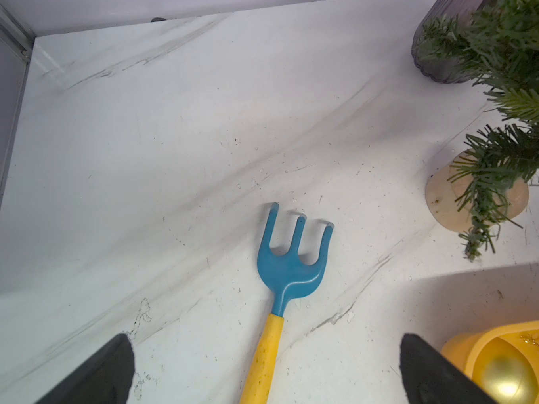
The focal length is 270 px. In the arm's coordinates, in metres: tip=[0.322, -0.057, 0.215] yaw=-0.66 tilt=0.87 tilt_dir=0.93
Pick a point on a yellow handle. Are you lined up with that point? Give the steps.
Yellow handle: at (261, 388)
Where the gripper would land if it went straight down: (276, 330)
Error right in the image ≈ -0.014 m
Error up in the image ≈ -0.045 m
Image right, in the arm's axes = (cos(yaw), sin(yaw)) = (cos(-0.66), sin(-0.66)) = (0.790, -0.613)
Image up, in the arm's axes = (-sin(yaw), cos(yaw)) = (0.613, 0.790)
Move = error right × image right + error up × image up = -0.014 × (0.790, -0.613) + (-0.045) × (0.613, 0.790) = (-0.039, -0.027) m
Goal = tip + move = (0.322, -0.057) + (-0.039, -0.027) = (0.283, -0.084) m
Distance to move = √((-0.039)² + (-0.027)²) = 0.047 m
Lined up (within 0.02 m)? 0.047 ≥ 0.02, so no
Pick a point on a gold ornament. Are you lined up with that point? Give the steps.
Gold ornament: at (504, 375)
Where the gripper would land if it went straight down: (276, 330)
Error right in the image ≈ 0.190 m
Error up in the image ≈ -0.034 m
Image right, in the arm's axes = (cos(yaw), sin(yaw)) = (cos(-0.66), sin(-0.66)) = (0.790, -0.613)
Image up, in the arm's axes = (-sin(yaw), cos(yaw)) = (0.613, 0.790)
Move = error right × image right + error up × image up = 0.190 × (0.790, -0.613) + (-0.034) × (0.613, 0.790) = (0.129, -0.143) m
Goal = tip + move = (0.322, -0.057) + (0.129, -0.143) = (0.451, -0.200) m
Distance to move = √(0.129² + (-0.143)²) = 0.193 m
Lined up (within 0.02 m)? 0.193 ≥ 0.02, so no
